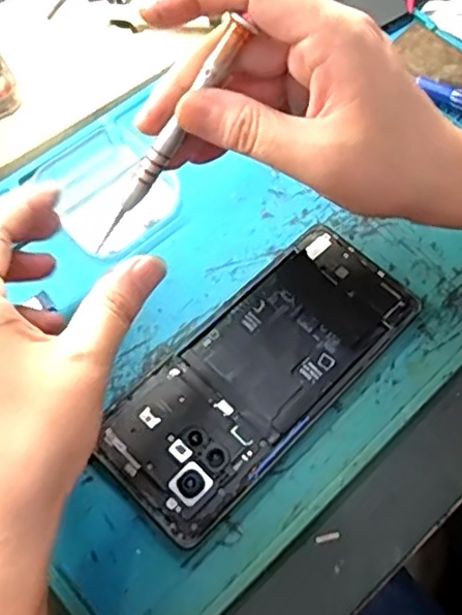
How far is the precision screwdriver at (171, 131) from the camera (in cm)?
27.0
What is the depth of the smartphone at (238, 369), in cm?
31.6
